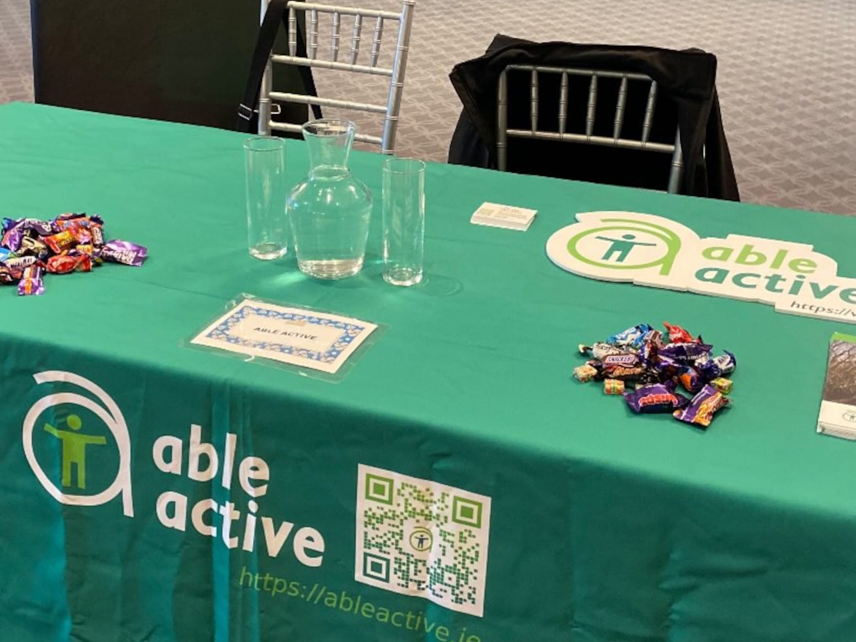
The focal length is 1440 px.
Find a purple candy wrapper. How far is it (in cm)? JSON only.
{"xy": [655, 399], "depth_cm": 164.9}
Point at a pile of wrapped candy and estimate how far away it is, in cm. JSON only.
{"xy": [661, 372], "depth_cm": 169.7}
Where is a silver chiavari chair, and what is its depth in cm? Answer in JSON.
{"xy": [589, 116], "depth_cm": 267.2}
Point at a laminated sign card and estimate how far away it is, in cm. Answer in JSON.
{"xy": [286, 335], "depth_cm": 177.7}
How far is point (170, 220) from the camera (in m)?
2.105
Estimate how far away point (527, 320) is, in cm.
183.2
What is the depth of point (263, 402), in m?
1.682
